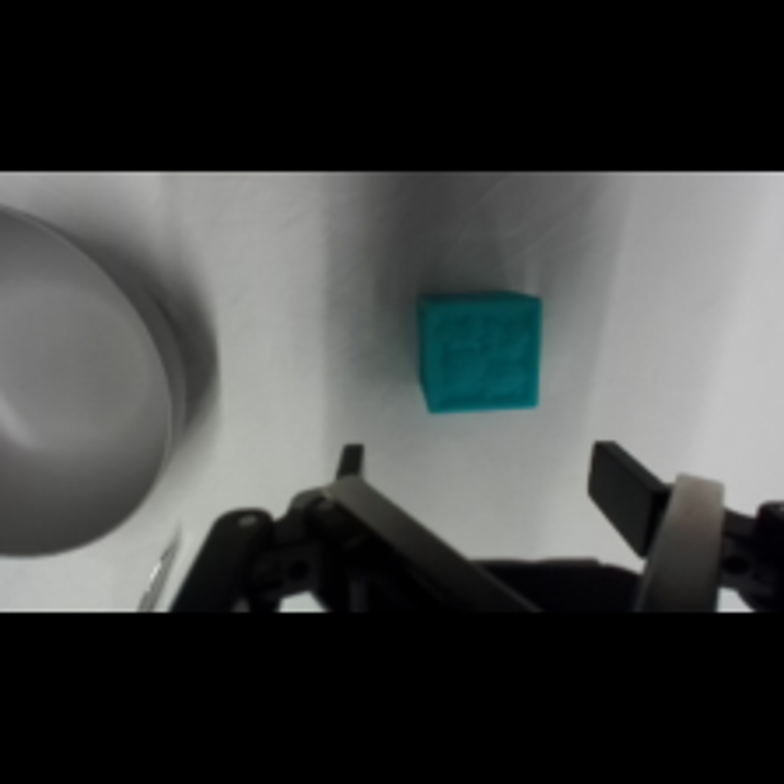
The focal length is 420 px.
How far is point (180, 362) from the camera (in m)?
0.222
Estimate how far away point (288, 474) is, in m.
0.272
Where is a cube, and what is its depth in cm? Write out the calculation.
Location: (477, 351)
Opposite edges: (421, 351), (540, 351)
Size in the image = 540 - 421 = 119 px
Real size ≈ 5.7 cm
Distance = focal length · real size / size in the image = 420 · 5.7 / 119 = 20.1 cm
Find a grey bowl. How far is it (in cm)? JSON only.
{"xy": [71, 386], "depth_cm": 25.2}
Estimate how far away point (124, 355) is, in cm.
24.8
